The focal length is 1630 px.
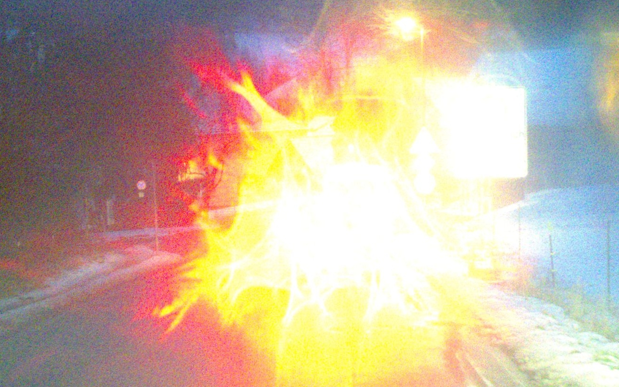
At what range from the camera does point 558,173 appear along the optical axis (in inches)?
1126

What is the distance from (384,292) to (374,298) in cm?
19

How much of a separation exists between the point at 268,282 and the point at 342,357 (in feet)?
33.9

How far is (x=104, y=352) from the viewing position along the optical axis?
55.2ft

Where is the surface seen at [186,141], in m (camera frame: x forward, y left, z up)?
(49.48, 3.72, 1.56)

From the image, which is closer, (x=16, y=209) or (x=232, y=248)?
(x=232, y=248)

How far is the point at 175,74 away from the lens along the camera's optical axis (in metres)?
50.9

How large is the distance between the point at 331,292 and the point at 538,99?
562cm

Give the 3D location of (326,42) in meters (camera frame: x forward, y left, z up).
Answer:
(28.84, -0.30, 2.65)

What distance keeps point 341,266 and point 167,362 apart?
10147mm

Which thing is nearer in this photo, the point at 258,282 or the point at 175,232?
the point at 258,282

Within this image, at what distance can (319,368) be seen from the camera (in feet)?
49.5

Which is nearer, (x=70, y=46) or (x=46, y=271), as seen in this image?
(x=46, y=271)

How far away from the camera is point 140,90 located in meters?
47.6

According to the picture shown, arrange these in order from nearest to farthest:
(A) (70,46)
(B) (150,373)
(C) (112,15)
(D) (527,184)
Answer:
(B) (150,373)
(D) (527,184)
(A) (70,46)
(C) (112,15)

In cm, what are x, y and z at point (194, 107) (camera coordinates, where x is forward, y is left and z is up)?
(5252, 370, 274)

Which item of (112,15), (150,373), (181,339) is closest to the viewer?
(150,373)

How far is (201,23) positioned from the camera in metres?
80.2

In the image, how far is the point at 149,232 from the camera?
80068 mm

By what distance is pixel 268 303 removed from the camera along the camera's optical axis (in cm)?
2585

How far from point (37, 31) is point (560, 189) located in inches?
993

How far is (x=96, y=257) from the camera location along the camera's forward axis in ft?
148

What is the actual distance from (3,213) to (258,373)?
22001 millimetres
